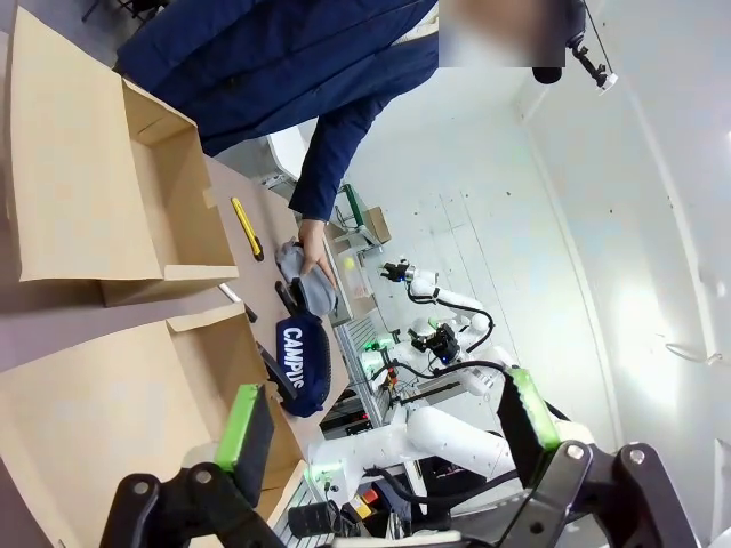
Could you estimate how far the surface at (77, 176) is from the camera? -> About 0.271 meters.
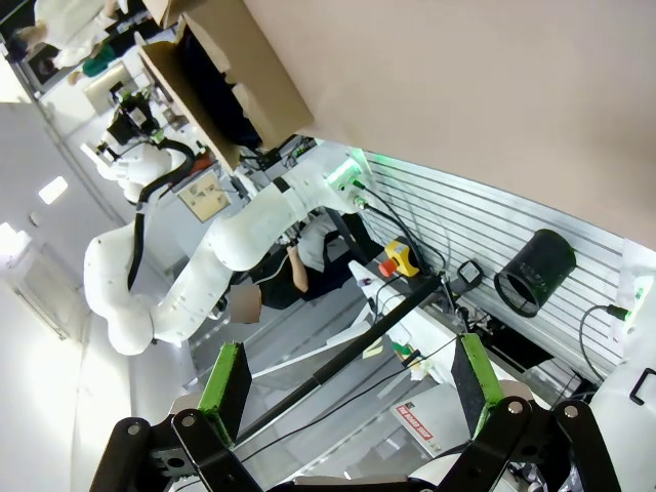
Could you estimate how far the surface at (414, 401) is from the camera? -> About 0.995 meters.
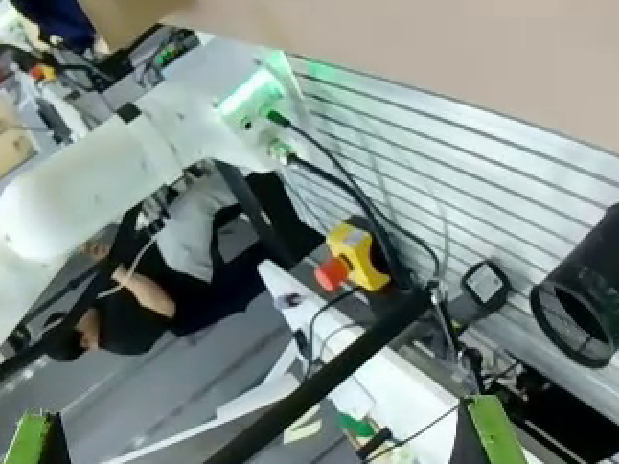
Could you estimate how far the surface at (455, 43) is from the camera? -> About 0.323 meters.
